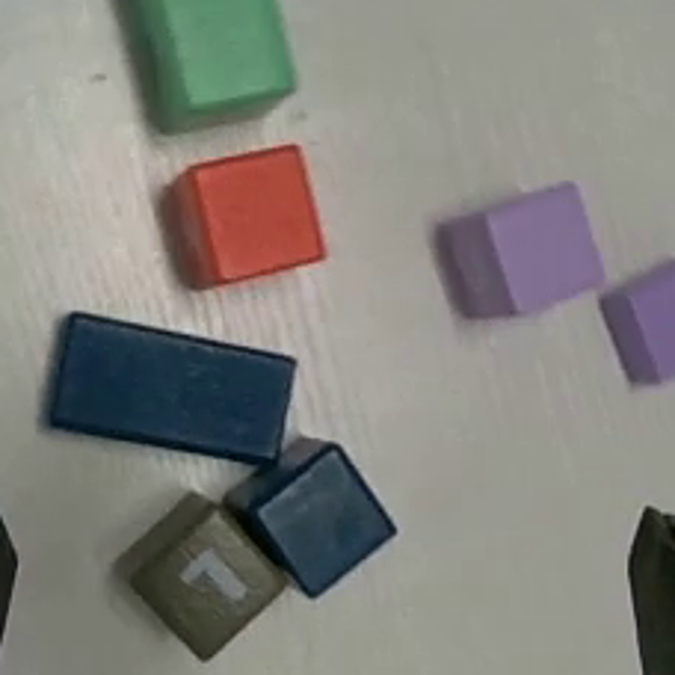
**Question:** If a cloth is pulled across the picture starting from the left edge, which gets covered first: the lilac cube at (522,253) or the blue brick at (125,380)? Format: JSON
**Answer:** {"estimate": "the blue brick"}

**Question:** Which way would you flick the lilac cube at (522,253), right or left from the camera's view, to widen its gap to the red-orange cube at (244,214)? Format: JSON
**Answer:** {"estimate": "right"}

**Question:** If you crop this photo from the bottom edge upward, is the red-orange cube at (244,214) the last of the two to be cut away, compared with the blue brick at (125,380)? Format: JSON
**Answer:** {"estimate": "yes"}

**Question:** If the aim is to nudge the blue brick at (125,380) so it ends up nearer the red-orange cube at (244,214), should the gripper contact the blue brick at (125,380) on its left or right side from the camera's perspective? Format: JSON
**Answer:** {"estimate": "left"}

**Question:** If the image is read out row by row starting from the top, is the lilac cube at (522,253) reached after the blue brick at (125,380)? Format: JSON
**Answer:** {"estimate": "no"}

